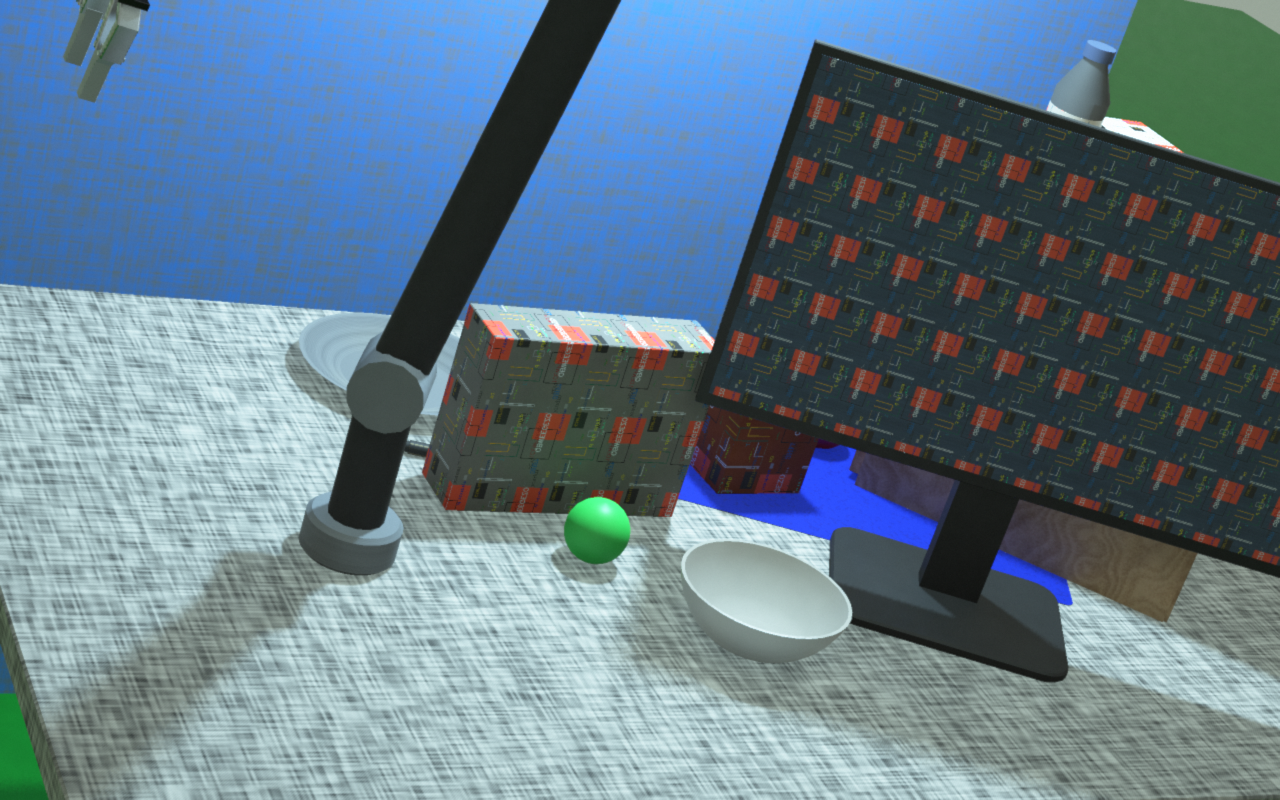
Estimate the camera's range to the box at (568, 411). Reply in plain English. The camera sees the box at (568, 411) at a depth of 2.0 meters.
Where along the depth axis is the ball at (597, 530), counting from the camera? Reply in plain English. The camera sees the ball at (597, 530) at a depth of 2.0 meters.
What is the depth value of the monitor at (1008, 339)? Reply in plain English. Along the camera's viewing axis, the monitor at (1008, 339) is 2.0 meters out.
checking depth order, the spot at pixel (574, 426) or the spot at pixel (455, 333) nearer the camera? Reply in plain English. Of the spot at pixel (455, 333) and the spot at pixel (574, 426), the one nearer the lens is the spot at pixel (574, 426).
